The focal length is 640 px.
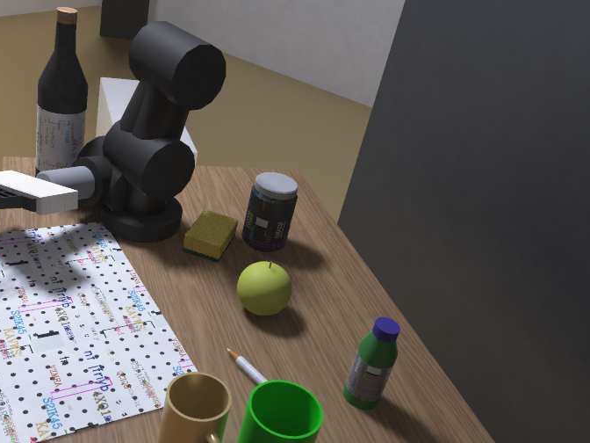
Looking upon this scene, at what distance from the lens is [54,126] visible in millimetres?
986

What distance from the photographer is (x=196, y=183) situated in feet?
3.956

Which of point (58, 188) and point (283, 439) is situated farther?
point (58, 188)

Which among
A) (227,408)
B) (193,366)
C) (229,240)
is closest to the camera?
(227,408)

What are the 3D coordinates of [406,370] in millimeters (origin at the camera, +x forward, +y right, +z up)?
(880, 150, -202)

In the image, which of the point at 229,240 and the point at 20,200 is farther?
the point at 229,240

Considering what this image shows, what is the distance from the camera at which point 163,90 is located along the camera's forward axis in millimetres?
898

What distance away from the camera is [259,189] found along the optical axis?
100.8 cm

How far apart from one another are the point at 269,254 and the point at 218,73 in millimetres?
304

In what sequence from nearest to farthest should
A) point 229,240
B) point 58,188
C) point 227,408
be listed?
point 227,408 < point 58,188 < point 229,240

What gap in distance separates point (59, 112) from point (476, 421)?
744mm

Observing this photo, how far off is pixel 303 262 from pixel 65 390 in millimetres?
458

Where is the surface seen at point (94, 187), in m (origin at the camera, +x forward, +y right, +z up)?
(0.953, -0.303, 0.051)

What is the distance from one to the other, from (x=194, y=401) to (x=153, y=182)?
381 millimetres

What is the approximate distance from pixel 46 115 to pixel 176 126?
218 mm

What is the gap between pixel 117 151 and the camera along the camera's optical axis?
954mm

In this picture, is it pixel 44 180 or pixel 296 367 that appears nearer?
pixel 296 367

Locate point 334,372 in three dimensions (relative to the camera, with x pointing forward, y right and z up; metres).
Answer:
(0.842, 0.052, -0.197)

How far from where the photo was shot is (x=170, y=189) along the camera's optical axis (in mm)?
976

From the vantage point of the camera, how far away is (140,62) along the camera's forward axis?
0.912 meters

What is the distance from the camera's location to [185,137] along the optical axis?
2080 millimetres

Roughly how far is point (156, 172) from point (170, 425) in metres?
0.429

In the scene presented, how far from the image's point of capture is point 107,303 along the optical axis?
848mm
